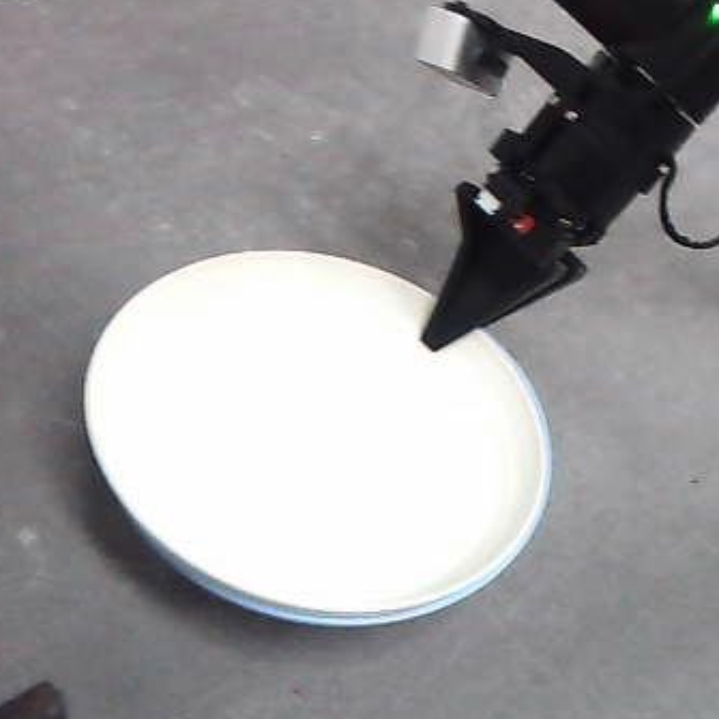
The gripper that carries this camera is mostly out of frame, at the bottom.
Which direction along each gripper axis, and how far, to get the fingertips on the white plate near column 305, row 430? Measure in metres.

left: 0.064 m, down: 0.082 m, forward: 0.364 m

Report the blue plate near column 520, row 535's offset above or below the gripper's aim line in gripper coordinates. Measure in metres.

down: 0.121 m

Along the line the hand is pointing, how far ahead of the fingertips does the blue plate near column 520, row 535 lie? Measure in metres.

0.319 m

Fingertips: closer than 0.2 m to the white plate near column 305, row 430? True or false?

false

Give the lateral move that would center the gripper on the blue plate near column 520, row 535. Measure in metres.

right: 0.042 m

